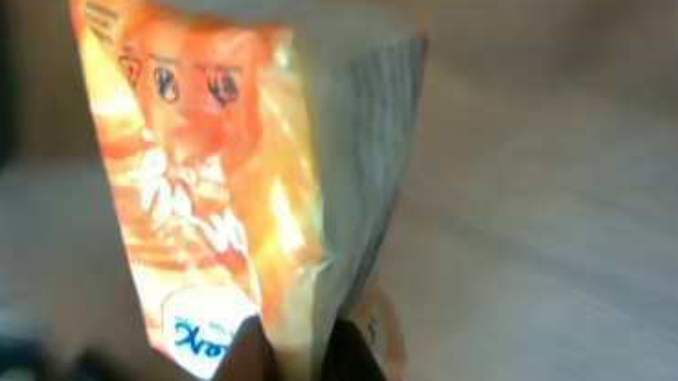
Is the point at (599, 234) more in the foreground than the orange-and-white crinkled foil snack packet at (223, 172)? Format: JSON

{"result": false}

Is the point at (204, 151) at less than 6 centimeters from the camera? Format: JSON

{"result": false}

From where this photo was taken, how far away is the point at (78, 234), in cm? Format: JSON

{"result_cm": 54.6}

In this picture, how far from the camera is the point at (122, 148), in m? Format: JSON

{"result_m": 0.107}

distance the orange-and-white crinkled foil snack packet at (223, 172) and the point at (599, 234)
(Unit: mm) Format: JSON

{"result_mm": 215}

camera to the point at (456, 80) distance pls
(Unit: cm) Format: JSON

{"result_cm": 27.8}

